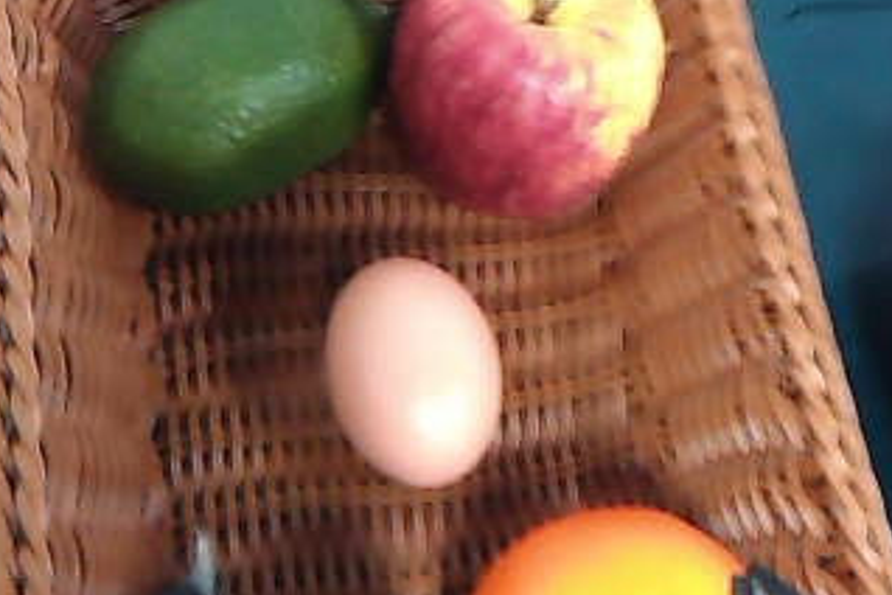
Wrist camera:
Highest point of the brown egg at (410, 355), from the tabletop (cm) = 5.0
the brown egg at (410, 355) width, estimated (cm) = 4.2
